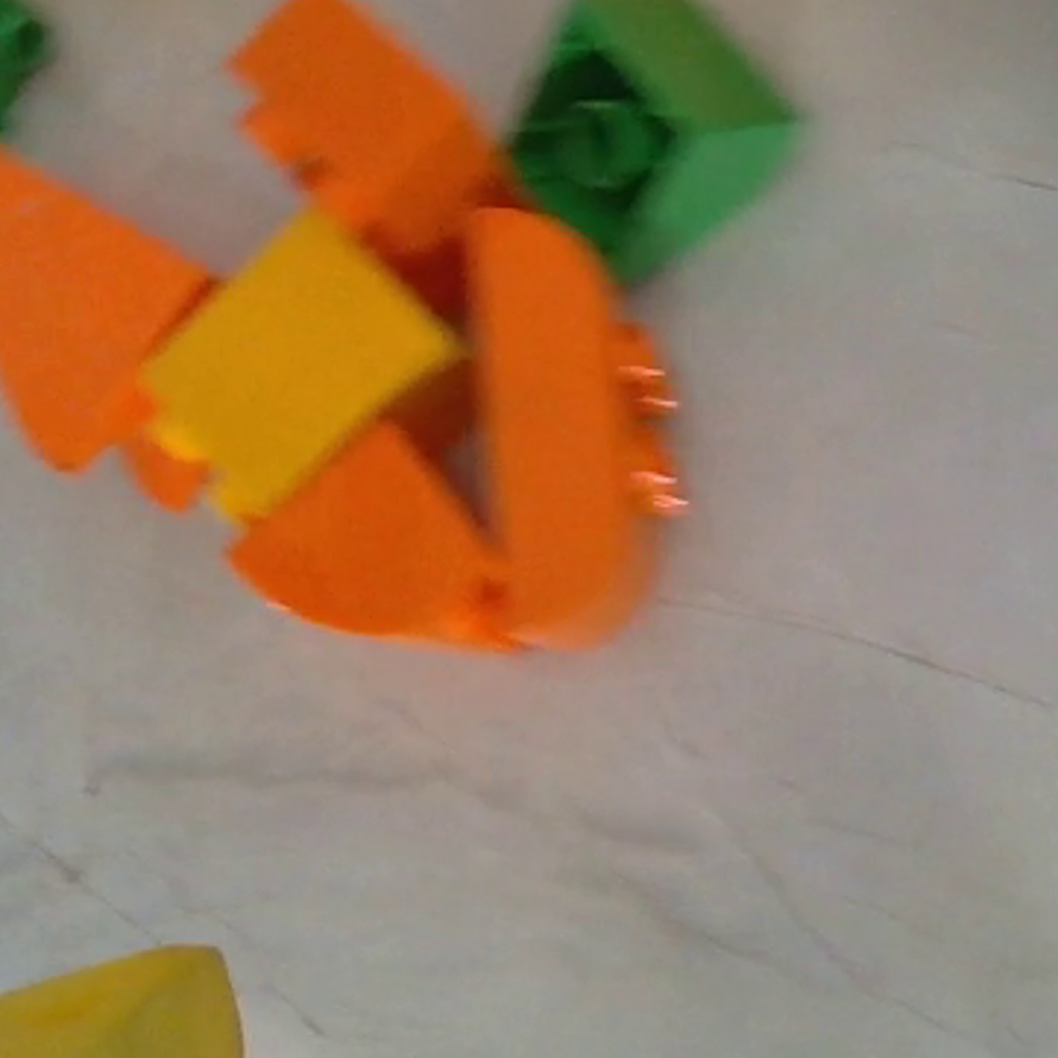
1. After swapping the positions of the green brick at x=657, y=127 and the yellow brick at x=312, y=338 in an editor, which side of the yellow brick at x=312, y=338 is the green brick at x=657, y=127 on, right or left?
left
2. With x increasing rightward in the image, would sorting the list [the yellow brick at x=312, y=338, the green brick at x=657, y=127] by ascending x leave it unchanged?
yes
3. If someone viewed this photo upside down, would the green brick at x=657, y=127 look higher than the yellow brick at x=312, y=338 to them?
no
